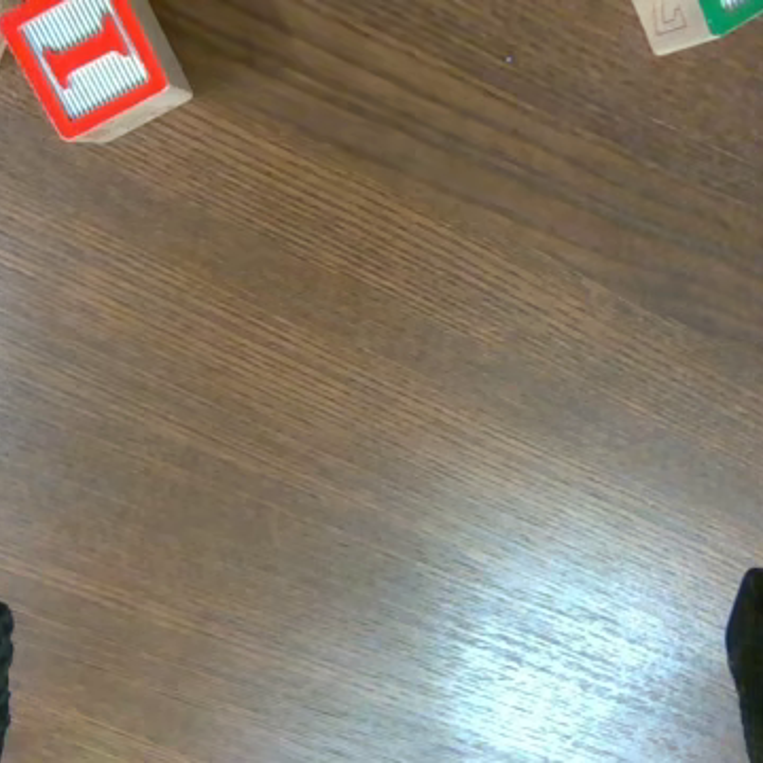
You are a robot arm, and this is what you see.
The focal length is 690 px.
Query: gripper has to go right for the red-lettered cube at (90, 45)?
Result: no
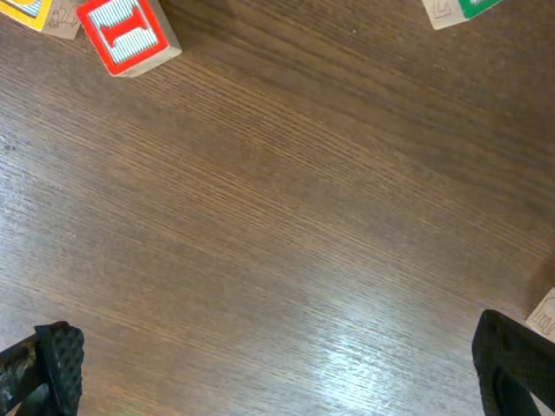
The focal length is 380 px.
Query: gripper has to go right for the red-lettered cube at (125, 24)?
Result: no
